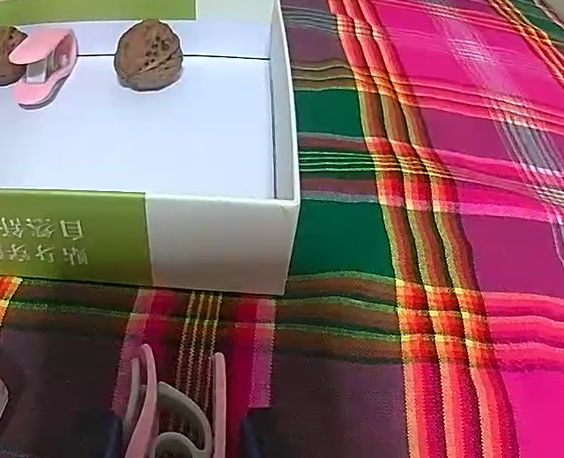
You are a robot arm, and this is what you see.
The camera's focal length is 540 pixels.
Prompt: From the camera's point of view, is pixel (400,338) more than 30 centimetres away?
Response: nope

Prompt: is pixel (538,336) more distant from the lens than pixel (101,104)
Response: nope

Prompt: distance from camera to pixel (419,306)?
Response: 15.8 centimetres

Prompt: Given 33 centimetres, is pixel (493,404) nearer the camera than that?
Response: yep

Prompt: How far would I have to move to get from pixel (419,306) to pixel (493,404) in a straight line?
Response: 3.7 centimetres

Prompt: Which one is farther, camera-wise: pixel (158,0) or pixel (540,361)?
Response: pixel (158,0)

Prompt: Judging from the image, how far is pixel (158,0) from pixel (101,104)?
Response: 5.8 centimetres

